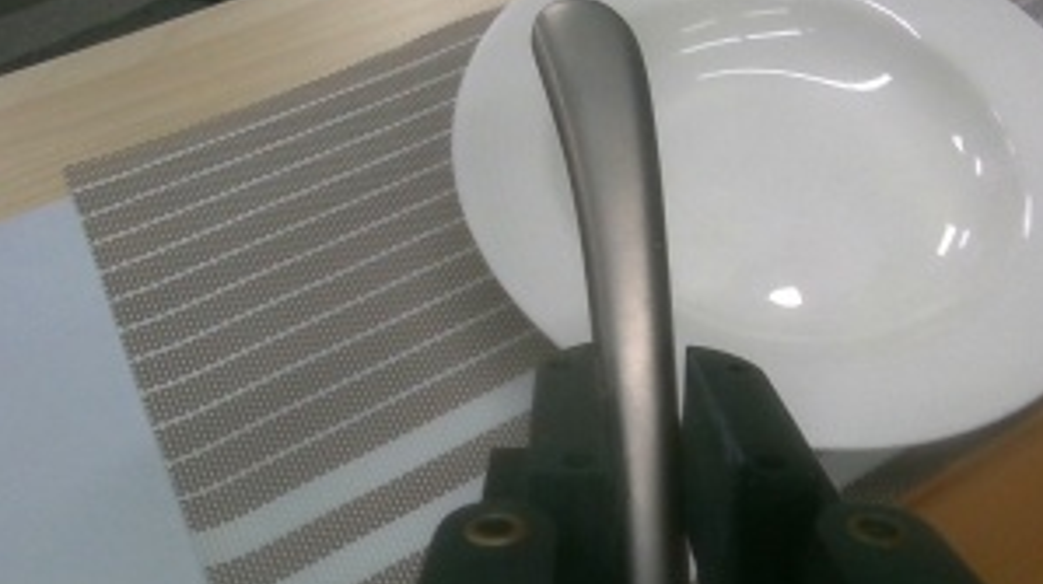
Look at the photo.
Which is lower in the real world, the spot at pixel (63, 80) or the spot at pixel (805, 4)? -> the spot at pixel (63, 80)
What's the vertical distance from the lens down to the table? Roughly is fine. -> 8 inches
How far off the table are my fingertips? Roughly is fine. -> 4 inches
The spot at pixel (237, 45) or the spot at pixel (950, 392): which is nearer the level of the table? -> the spot at pixel (237, 45)
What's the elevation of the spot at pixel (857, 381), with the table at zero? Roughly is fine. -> 1 inch
